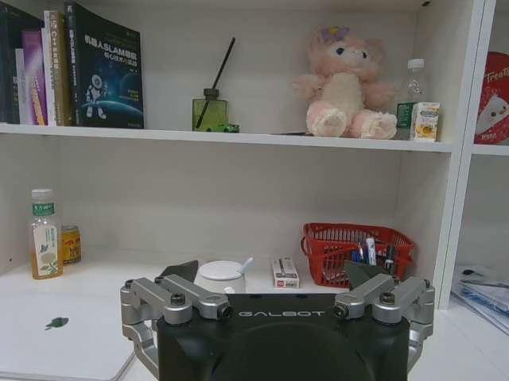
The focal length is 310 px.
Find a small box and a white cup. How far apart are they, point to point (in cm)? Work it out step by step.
Small box: pixel (284, 272), depth ≈ 75.1 cm
White cup: pixel (221, 275), depth ≈ 54.4 cm
Offset in the image plane ≈ 13.6 cm
Depth offset = 75.1 - 54.4 = 20.7 cm
Total distance = √(offset in the image plane² + depth offset²) = √(13.6² + 20.7²) = 24.8 cm
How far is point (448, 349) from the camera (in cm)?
52.2
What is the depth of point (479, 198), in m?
0.85
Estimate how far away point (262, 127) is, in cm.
84.4
